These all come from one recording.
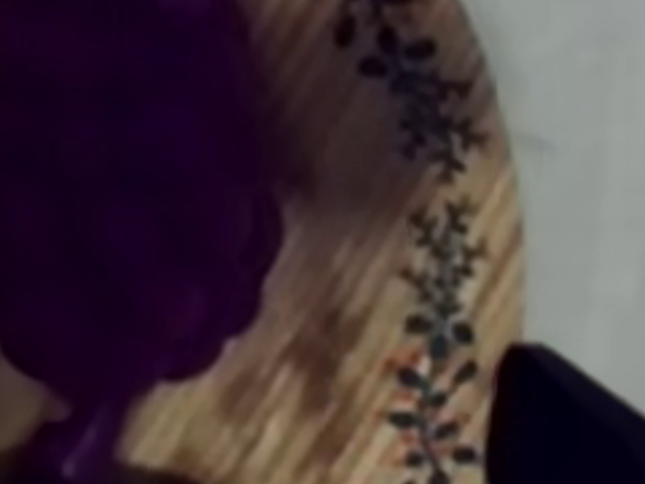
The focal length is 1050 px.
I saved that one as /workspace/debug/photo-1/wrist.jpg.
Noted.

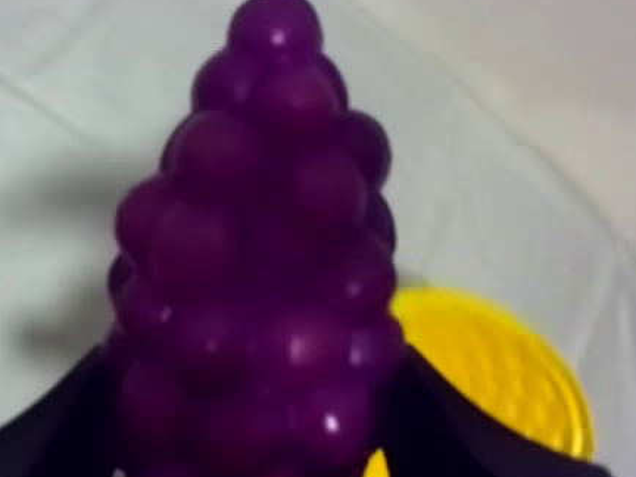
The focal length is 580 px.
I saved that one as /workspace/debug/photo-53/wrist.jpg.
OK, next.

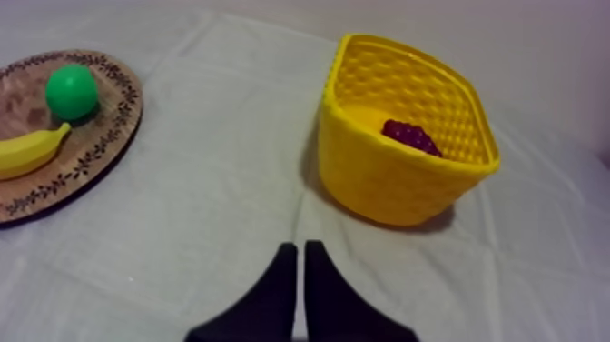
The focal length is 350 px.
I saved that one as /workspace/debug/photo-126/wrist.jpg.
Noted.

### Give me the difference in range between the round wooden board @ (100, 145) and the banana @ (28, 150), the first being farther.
5.2 centimetres

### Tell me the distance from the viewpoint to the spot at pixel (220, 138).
37.4 centimetres

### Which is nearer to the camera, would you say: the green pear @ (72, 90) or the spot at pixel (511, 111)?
the green pear @ (72, 90)

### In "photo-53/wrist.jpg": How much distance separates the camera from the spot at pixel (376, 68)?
38.7 centimetres

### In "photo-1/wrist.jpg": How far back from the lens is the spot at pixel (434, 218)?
24.2 centimetres

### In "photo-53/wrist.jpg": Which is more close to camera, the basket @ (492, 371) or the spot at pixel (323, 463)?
the spot at pixel (323, 463)

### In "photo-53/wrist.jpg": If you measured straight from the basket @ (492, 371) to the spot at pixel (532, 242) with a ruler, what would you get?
12.6 centimetres

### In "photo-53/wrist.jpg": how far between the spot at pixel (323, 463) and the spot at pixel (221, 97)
7.0 centimetres

